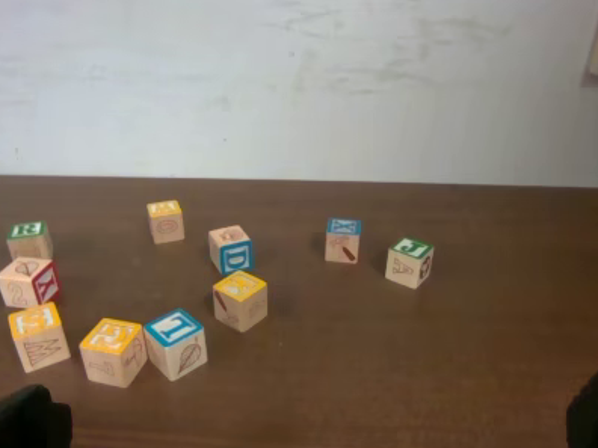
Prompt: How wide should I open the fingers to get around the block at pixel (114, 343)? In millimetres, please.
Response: Approximately 44 mm.

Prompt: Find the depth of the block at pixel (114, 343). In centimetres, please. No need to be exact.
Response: Approximately 32 cm.

